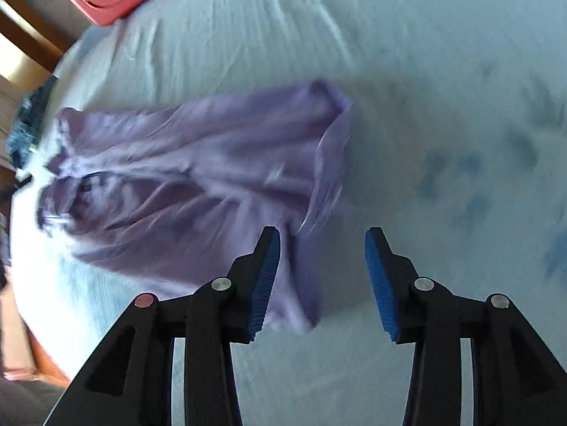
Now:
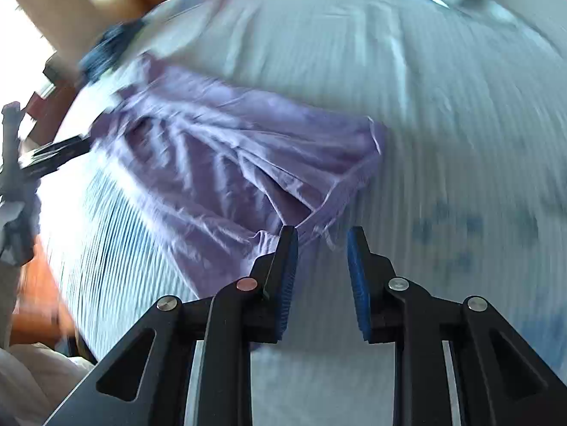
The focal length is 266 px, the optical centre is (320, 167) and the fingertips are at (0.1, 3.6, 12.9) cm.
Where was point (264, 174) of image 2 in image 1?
[232, 182]
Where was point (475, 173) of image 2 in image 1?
[454, 112]
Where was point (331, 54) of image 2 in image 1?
[255, 39]
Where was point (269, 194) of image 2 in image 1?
[250, 199]
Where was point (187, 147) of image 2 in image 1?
[138, 192]
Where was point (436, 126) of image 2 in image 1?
[395, 77]
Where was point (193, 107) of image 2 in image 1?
[124, 148]
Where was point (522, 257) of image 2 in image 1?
[532, 179]
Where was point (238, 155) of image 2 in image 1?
[192, 177]
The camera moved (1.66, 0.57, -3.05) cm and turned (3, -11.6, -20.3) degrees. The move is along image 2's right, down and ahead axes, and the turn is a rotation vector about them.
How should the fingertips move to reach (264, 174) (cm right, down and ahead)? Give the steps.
Match in image 1: (232, 182)
Lens distortion: too large to triangulate
Estimated depth ≈ 20.9 cm
Right of the camera = (x − centre x) × depth ÷ focal length = (264 − 320) × 20.9 ÷ 266 = -4.4 cm
Down from the camera = (y − centre y) × depth ÷ focal length = (174 − 167) × 20.9 ÷ 266 = 0.5 cm
From the fingertips = (right, down, depth) − fingertips = (-4.4, 0.5, 20.9) − (0.1, 3.6, 12.9) = (-4.5, -3.1, 8.0) cm
Between the fingers? no
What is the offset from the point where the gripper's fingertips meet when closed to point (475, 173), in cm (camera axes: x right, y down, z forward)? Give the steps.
Match in image 1: (454, 112)
Lens distortion: large, but it mostly cancels out here
With the camera's turn undone = (454, 112) rotated by (-3, 11.6, 20.3) degrees = (539, 186)
Disparity in x = 539 − 475 = 64 px
Pixels from centre = 539 − 320 = 219 px
Depth = (focal length × move right − pixels from centre × move ahead) ÷ disparity = (266 × 1.66 − 219 × (-3.05)) ÷ 64 = (441.56 − (-667.95)) ÷ 64 = 1109.51 ÷ 64 = 17.3 cm
Right of the camera ≈ 11.5 cm
Down from the camera ≈ 0.5 cm
From the fingertips = (right, down, depth) − fingertips = (11.5, 0.5, 17.3) − (0.1, 3.6, 12.9) = (11.4, -3.1, 4.4) cm
Between the fingers? no
